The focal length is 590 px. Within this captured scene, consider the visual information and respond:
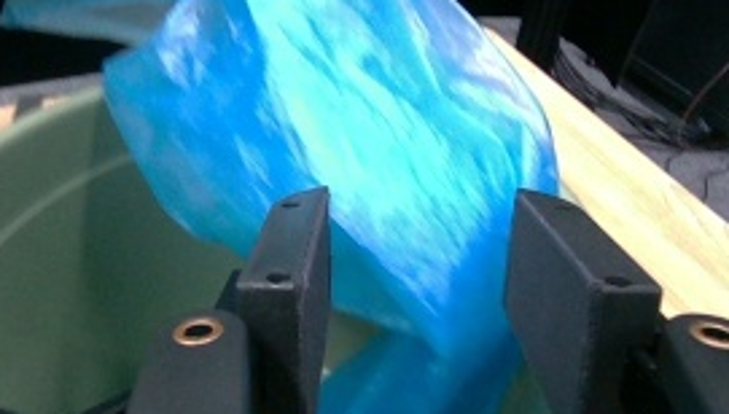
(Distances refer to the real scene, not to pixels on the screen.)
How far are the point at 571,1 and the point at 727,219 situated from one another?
66.8cm

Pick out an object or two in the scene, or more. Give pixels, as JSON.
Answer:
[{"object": "bag", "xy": [359, 63]}]

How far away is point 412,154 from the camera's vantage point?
0.134 m

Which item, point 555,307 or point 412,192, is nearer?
point 555,307

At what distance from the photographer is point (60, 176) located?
8.53 inches

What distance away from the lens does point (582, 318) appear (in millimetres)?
74

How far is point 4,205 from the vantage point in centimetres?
20.0

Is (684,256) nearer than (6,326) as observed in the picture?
No

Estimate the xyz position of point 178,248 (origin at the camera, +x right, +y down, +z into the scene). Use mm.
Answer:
(-85, 19, 269)

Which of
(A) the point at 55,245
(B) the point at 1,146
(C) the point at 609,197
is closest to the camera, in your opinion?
(B) the point at 1,146

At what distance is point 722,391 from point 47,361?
23.9cm

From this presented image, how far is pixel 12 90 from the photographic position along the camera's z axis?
1259 mm

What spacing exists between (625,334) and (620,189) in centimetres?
47.6

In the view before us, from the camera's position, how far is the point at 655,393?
2.66 inches

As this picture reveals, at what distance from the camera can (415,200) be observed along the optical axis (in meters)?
0.130

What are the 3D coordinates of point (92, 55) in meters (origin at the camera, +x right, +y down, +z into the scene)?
(-0.591, -0.331, 1.269)

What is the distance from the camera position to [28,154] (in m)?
0.204

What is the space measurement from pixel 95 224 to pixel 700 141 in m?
1.723
